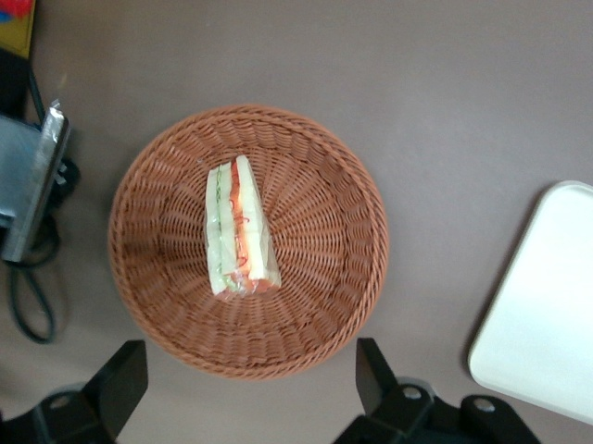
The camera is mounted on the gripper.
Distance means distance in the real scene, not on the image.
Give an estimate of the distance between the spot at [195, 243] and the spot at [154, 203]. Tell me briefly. That's roughly 6.3 cm.
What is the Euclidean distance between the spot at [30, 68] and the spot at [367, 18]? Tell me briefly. Somewhere around 37.5 cm.
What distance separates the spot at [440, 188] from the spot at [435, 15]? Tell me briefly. Just about 19.0 cm.
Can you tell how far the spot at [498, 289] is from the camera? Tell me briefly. Approximately 43.3 cm.
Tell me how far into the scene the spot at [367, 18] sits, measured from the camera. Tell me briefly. 39.2 cm from the camera.
